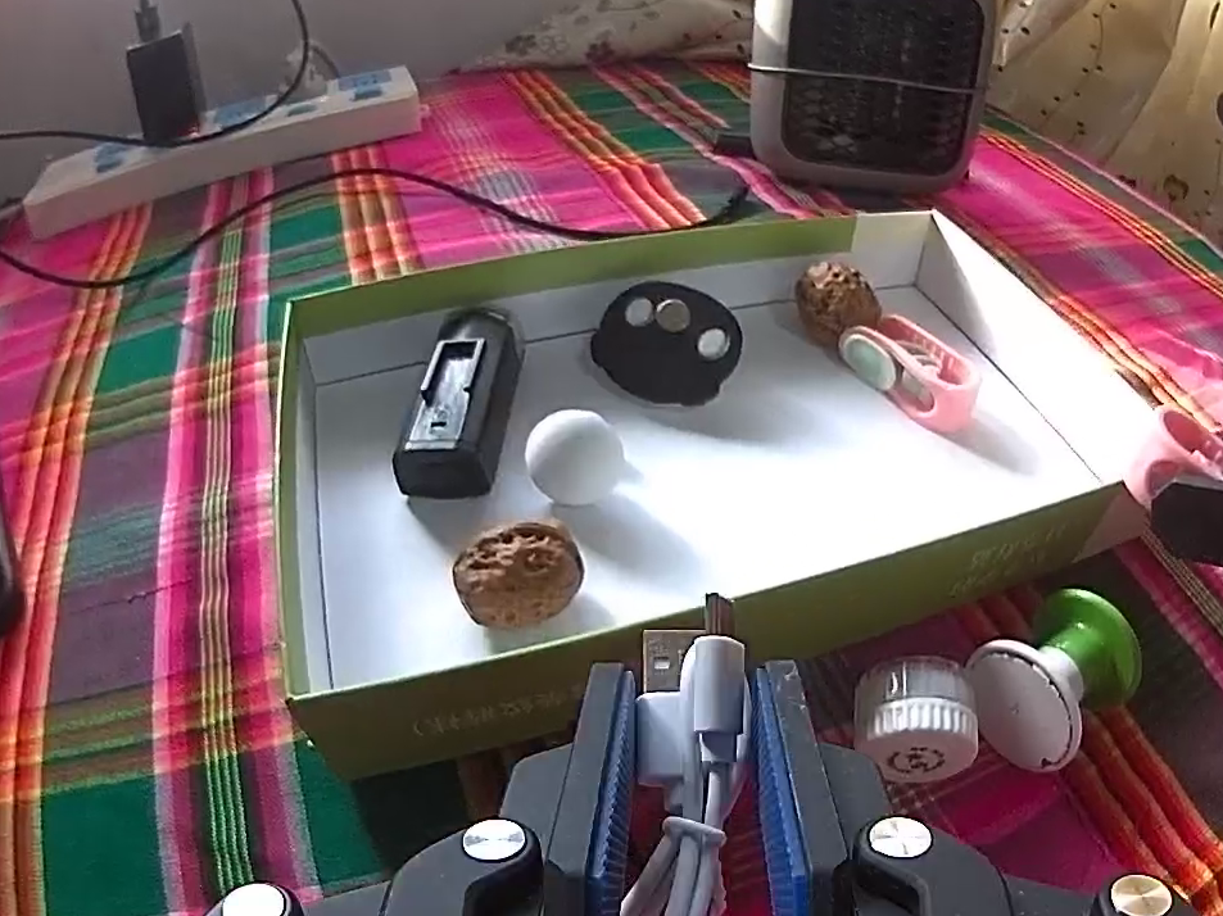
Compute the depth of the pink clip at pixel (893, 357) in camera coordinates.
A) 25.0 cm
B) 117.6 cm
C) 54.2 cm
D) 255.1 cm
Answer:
A
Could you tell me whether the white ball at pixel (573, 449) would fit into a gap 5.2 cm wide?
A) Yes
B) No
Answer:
A
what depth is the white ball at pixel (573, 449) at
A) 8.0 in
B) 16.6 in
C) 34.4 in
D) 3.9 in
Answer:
A
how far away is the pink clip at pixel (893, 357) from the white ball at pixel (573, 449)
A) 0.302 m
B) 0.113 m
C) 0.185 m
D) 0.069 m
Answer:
B
